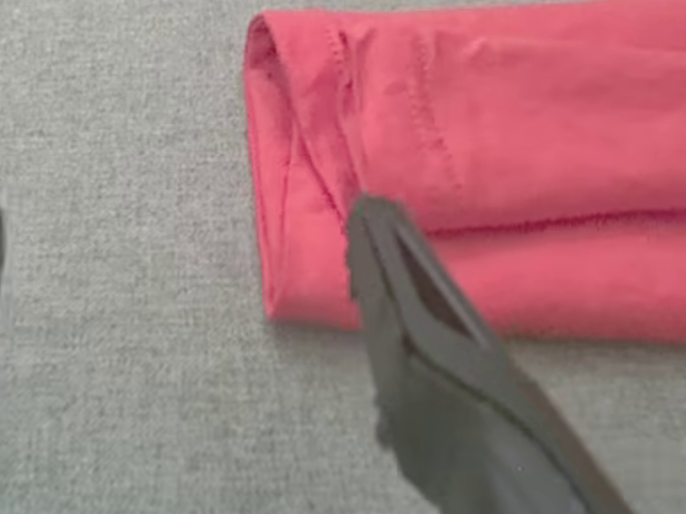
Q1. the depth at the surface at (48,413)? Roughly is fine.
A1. 15 cm

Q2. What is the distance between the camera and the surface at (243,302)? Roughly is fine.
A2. 17 cm

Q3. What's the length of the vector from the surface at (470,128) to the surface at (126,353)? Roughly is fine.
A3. 8 cm

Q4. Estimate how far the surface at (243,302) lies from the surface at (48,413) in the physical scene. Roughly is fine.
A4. 4 cm

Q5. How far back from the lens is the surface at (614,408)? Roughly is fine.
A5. 17 cm

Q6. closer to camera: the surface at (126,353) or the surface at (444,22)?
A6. the surface at (126,353)

